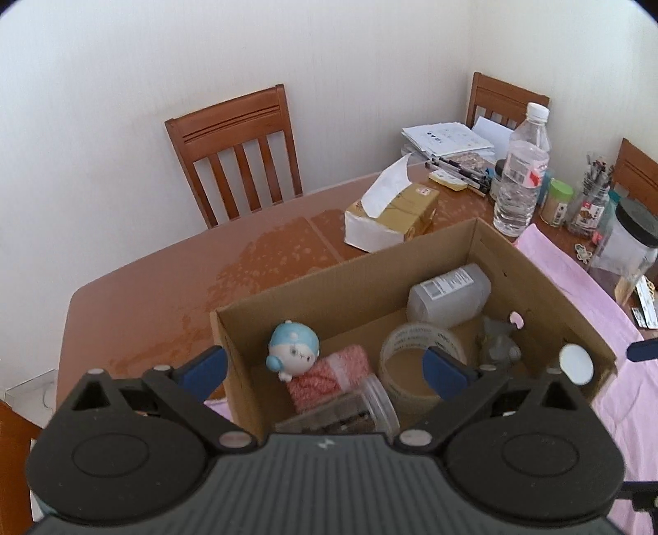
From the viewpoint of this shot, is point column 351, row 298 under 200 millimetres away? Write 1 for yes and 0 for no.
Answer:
0
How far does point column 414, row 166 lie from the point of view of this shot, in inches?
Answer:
Approx. 24.9 inches
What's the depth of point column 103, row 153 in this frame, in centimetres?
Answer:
Approx. 71.4 centimetres
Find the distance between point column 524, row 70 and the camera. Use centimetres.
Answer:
Approx. 81.2 centimetres
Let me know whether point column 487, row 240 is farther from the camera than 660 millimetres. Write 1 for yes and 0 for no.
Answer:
0
